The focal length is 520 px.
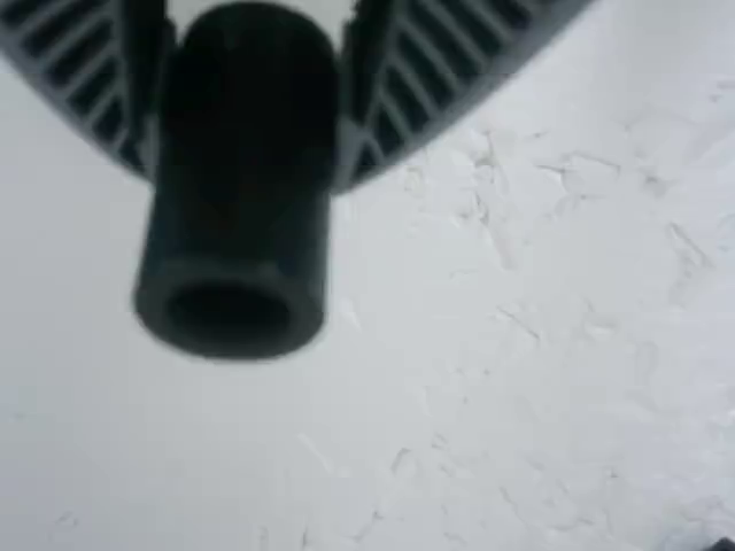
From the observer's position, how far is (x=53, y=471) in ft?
0.810

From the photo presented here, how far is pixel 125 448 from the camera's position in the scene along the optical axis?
24.7 cm

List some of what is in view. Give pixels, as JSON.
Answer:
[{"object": "matt black cylindrical sleeve", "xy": [230, 264]}]
